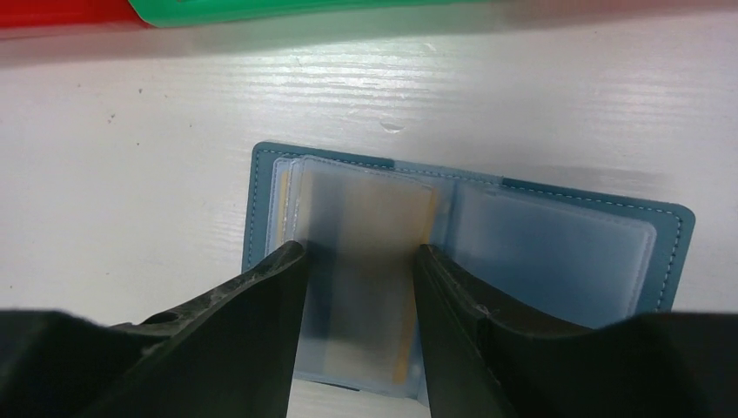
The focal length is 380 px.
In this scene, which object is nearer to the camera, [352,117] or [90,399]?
[90,399]

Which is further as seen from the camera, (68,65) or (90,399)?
(68,65)

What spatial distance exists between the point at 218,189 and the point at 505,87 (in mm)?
123

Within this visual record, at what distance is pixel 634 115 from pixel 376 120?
0.10 meters

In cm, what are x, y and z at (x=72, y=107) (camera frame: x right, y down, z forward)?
(-12.8, -4.4, 16.2)

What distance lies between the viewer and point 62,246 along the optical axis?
175mm

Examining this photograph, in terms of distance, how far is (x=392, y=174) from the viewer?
0.14 meters

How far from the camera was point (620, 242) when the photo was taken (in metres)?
0.14

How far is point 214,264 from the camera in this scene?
168mm

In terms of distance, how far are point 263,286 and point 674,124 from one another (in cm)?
15.4

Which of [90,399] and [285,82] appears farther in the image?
[285,82]

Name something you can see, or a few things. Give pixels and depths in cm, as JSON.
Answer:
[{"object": "gold-ish card", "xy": [365, 226], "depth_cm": 14.5}, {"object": "card holder", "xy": [557, 248], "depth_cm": 14.0}]

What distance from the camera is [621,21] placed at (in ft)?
0.43

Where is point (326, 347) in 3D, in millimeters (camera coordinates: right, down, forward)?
(-16, 58, 156)

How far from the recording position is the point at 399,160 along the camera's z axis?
0.494 feet

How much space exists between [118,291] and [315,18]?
0.500 feet

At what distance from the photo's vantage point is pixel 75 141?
165mm

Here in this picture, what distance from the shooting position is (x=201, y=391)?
60 mm
